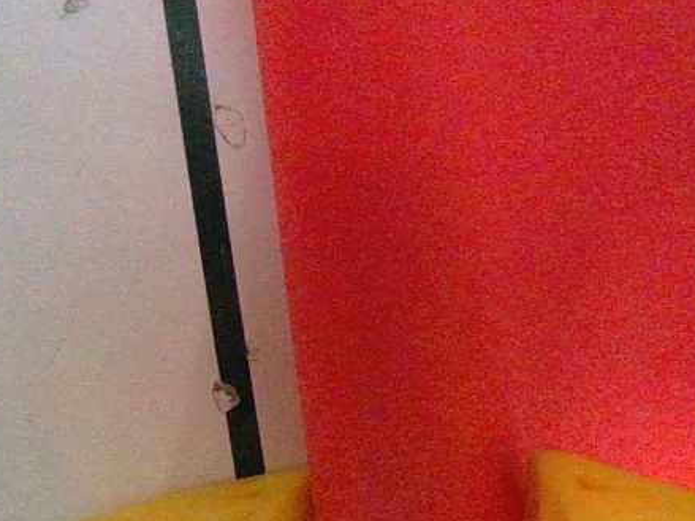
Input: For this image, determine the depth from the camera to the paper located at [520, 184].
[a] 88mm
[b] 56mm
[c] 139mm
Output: a
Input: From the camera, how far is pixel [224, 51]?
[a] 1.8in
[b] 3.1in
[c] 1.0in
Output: b
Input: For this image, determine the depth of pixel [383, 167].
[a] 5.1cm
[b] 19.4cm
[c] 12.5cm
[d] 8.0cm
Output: d
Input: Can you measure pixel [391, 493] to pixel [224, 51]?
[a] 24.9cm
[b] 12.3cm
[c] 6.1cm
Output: c
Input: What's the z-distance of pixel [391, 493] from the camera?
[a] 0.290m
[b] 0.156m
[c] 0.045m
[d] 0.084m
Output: d
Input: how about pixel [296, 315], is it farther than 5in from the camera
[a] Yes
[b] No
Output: b
